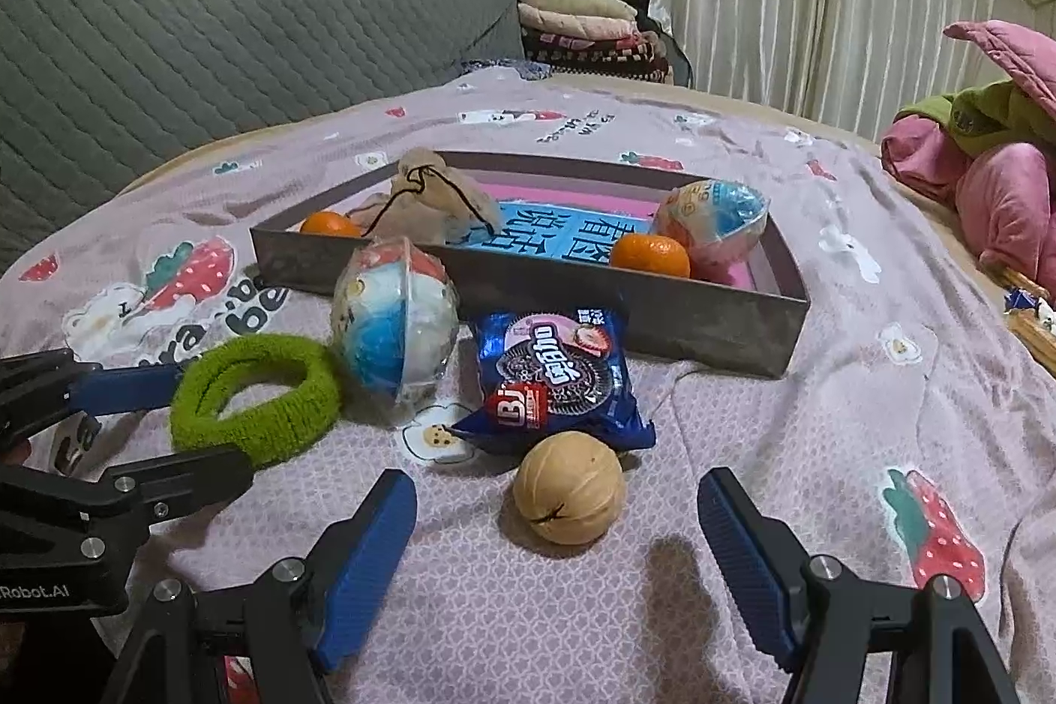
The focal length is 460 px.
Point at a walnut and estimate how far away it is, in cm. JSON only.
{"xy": [569, 489], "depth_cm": 12.1}
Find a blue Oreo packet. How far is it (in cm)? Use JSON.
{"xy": [554, 376], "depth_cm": 15.3}
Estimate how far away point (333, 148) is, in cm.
49.7
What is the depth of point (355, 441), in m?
0.16
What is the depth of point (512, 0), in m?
1.49
